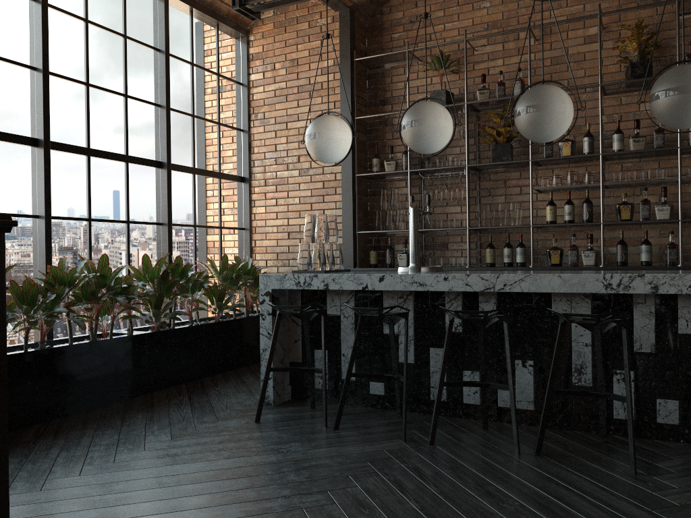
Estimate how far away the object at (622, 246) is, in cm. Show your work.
Endpoints: (622, 230), (622, 266)
Actual size ≈ 29.8 cm
Apparent size = 266 - 230 = 36 px
Focal length ≈ 600 px
Distance from the camera = focal length × actual size / apparent size = 600 × 29.8 / 36 = 496.7 cm
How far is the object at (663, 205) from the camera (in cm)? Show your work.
Endpoints: (662, 186), (668, 220)
Actual size ≈ 27.7 cm
Apparent size = √((668 - 662)² + (220 - 186)²) = 35 px
Distance from the camera = focal length × actual size / apparent size = 600 × 27.7 / 35 = 474.9 cm
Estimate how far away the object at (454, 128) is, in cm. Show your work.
Endpoints: (453, 118), (452, 141)
Actual size ≈ 22.4 cm
Apparent size = √((453 - 452)² + (141 - 118)²) = 23 px
Distance from the camera = focal length × actual size / apparent size = 600 × 22.4 / 23 = 584.3 cm
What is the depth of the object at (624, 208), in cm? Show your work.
Endpoints: (624, 192), (624, 221)
Actual size ≈ 24.6 cm
Apparent size = 221 - 192 = 29 px
Distance from the camera = focal length × actual size / apparent size = 600 × 24.6 / 29 = 509.0 cm
